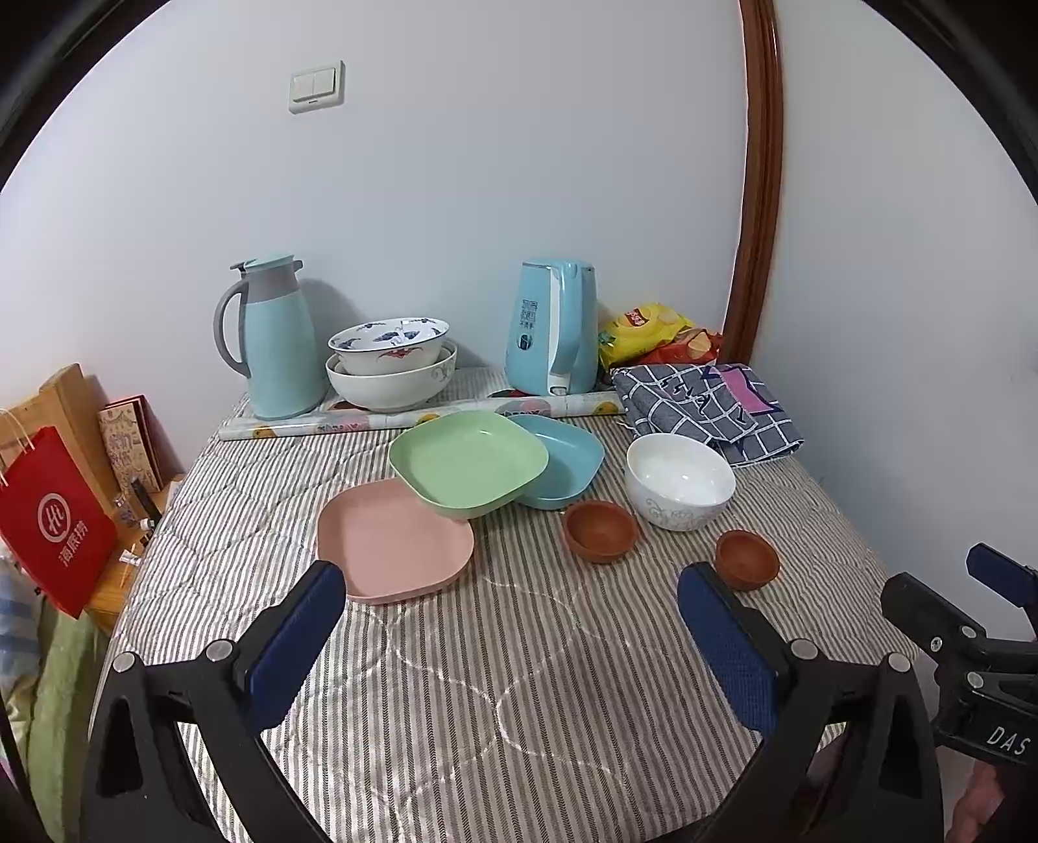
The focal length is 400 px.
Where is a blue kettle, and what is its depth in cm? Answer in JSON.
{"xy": [553, 334], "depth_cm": 53.6}
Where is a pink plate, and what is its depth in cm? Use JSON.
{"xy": [394, 551], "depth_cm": 36.0}
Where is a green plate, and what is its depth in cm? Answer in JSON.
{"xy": [466, 463], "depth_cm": 42.3}
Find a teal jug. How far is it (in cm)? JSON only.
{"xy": [279, 361], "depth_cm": 49.8}
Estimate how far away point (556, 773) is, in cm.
20.6
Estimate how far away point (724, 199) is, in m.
0.60
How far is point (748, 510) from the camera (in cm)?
42.2
